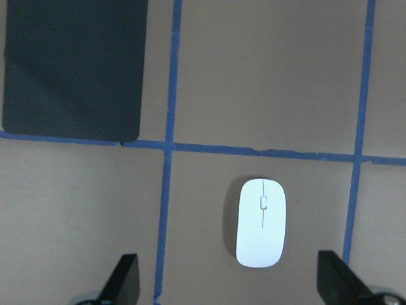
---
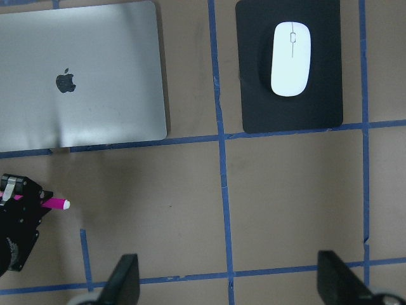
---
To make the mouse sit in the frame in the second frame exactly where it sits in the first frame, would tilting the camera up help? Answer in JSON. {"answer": "yes"}
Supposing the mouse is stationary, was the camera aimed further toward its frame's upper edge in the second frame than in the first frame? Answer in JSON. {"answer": "no"}
